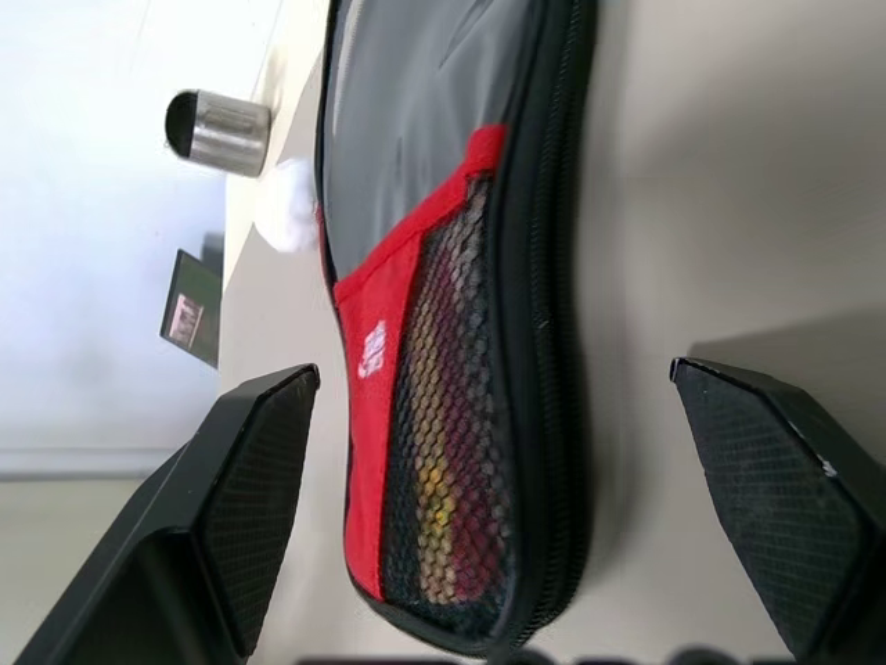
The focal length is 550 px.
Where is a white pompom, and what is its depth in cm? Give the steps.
Position in the image: (284, 208)
Edges: (283, 163), (287, 252)
Span in pixels = √((287 − 283)² + (252 − 163)²) = 89 px
Real span ≈ 5.3 cm
Depth = focal length × real span ÷ span in pixels = 550 × 5.3 ÷ 89 = 32.8 cm
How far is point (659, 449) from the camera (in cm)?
10.4
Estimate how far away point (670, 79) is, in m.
0.110
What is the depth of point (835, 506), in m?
0.062
